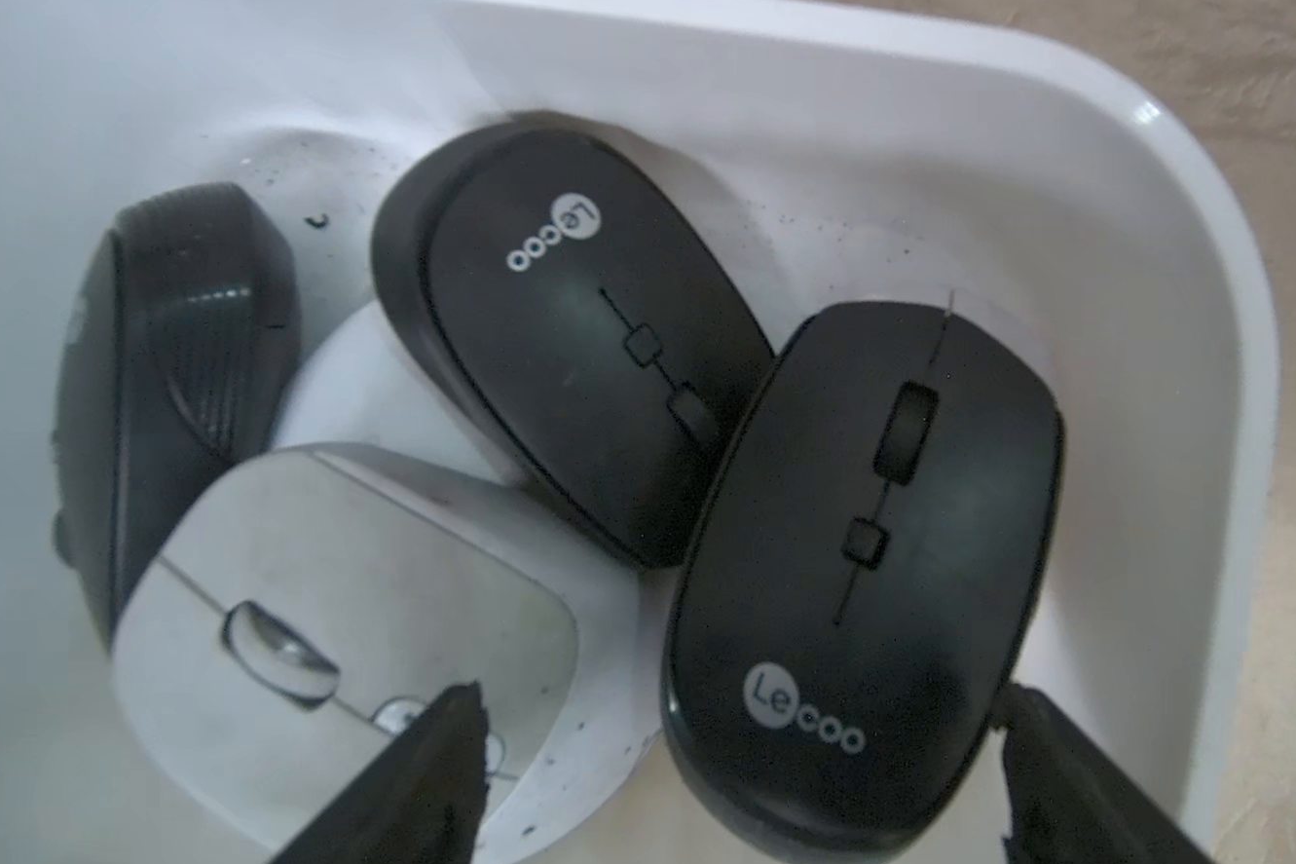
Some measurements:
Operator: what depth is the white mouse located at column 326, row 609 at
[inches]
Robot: I'd say 4.5in.
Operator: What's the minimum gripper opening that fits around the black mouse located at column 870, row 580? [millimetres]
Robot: roughly 56mm
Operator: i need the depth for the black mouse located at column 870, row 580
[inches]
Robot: The depth is 4.3in.
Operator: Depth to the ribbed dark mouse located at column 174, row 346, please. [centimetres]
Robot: Looks like 13.0cm.
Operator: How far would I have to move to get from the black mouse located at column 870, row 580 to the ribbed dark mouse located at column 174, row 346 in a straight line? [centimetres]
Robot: 14.0cm
